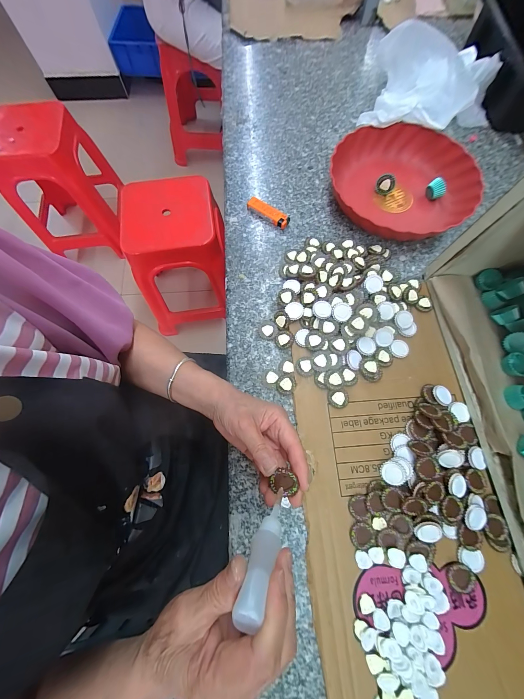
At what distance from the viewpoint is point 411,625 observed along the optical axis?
27.2 centimetres

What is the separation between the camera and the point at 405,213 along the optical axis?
0.470m

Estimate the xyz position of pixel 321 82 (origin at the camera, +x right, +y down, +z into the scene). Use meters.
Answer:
(0.130, -0.585, 0.571)

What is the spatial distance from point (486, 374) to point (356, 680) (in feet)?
1.204

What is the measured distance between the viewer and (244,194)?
1.571 feet

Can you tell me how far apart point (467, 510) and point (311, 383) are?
0.225 m

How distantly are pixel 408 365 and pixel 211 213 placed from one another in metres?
0.686

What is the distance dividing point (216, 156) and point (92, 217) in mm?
800

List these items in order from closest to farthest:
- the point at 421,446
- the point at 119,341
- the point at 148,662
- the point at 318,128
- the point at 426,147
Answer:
the point at 148,662 < the point at 119,341 < the point at 421,446 < the point at 426,147 < the point at 318,128

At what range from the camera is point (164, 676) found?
166mm

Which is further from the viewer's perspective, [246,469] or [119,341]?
[246,469]

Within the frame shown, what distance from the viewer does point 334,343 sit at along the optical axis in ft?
1.192

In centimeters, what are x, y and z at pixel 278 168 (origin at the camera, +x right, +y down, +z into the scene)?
(3.2, -34.5, 49.7)

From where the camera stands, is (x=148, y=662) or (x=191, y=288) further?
(x=191, y=288)

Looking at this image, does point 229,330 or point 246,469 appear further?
point 229,330

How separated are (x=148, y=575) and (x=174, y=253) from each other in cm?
73.1

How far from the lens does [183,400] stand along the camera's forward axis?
1.093 ft

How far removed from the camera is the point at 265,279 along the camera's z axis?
424mm

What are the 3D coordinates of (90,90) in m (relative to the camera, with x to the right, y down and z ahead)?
(-1.063, -1.603, 1.609)

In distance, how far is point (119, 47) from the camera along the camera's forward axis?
4.935ft

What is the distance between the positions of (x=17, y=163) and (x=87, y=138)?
38.5 cm

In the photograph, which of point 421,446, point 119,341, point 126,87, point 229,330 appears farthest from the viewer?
point 126,87

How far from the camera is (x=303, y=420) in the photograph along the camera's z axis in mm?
348
